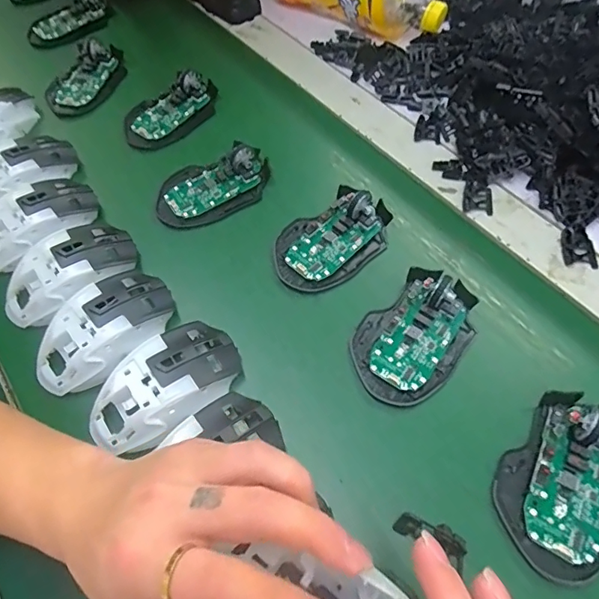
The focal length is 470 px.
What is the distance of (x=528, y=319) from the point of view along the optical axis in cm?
39.4

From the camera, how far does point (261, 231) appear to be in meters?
0.425

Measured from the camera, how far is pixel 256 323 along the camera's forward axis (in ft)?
1.275

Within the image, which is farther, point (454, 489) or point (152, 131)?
point (152, 131)

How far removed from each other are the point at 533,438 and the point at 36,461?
321 mm

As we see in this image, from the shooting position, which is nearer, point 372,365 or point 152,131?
point 372,365

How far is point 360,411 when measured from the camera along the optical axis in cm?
35.1

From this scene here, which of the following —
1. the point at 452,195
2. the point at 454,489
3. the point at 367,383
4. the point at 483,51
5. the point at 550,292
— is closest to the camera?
the point at 454,489

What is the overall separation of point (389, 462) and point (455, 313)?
128 mm

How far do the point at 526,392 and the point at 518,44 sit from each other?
34.4 centimetres

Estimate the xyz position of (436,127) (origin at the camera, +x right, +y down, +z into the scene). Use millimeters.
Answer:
(139, -178, 486)

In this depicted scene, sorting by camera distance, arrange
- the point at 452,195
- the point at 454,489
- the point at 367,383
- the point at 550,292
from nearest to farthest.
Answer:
1. the point at 454,489
2. the point at 367,383
3. the point at 550,292
4. the point at 452,195

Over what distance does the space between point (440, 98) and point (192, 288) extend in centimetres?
32.8

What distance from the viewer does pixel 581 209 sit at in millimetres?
430

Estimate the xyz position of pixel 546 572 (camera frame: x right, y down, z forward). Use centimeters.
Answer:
(14.8, 16.4, 30.1)

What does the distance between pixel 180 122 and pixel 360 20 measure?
0.831 ft

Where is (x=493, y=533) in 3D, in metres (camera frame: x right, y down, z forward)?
(0.121, 0.148, 0.312)

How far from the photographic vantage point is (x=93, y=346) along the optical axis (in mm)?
340

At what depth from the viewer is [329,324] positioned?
1.256 ft

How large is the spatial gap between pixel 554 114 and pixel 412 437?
1.018ft

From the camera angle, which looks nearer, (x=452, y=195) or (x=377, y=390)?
(x=377, y=390)

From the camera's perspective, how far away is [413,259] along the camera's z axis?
414mm

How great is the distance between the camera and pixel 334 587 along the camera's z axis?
9.64 inches
